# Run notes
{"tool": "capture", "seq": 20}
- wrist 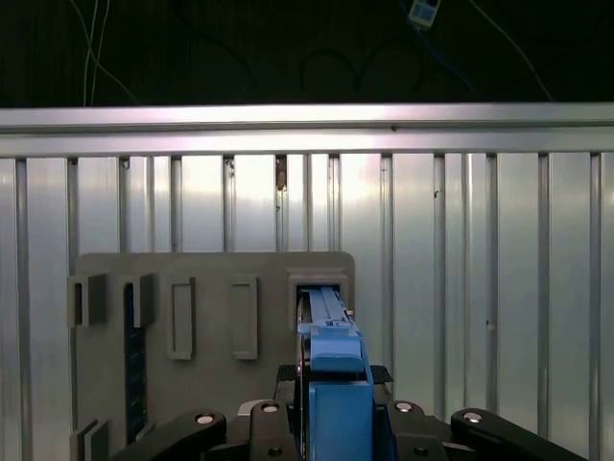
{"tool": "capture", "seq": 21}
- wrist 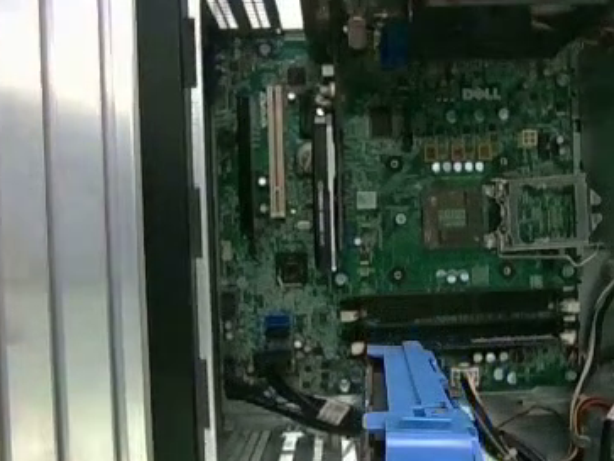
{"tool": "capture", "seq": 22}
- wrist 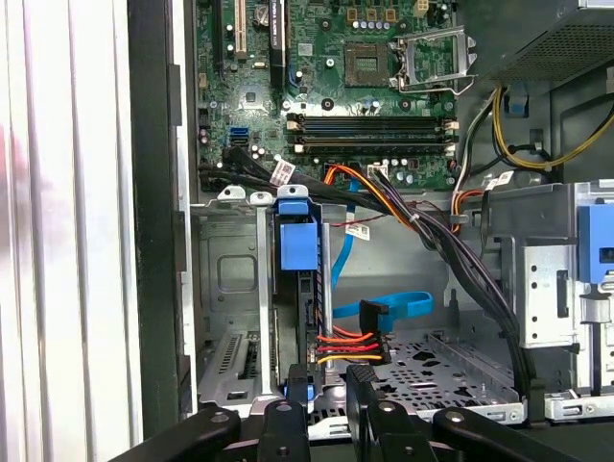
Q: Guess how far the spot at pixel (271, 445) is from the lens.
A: Looking through the camera, the spot at pixel (271, 445) is about 9.2 centimetres away.
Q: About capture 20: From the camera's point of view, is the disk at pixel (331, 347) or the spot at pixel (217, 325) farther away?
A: Ranking the spot at pixel (217, 325) and the disk at pixel (331, 347) by depth, the farther comes out as the spot at pixel (217, 325).
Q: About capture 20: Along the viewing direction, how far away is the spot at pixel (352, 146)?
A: The distance from the camera to the spot at pixel (352, 146) is 28.7 centimetres.
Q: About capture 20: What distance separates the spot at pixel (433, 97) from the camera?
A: Along the camera's viewing axis, the spot at pixel (433, 97) is 111.6 centimetres out.
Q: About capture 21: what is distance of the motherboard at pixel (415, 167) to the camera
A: Along the camera's viewing axis, the motherboard at pixel (415, 167) is 45.5 centimetres out.
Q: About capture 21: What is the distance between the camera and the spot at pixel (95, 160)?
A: The distance between the lens and the spot at pixel (95, 160) is 48.3 centimetres.
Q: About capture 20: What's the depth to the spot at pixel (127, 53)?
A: The estimated depth of the spot at pixel (127, 53) from the camera is 113.3 centimetres.
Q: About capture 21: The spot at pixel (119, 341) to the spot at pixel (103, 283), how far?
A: The segment joining the spot at pixel (119, 341) and the spot at pixel (103, 283) has a length of 4.1 centimetres.
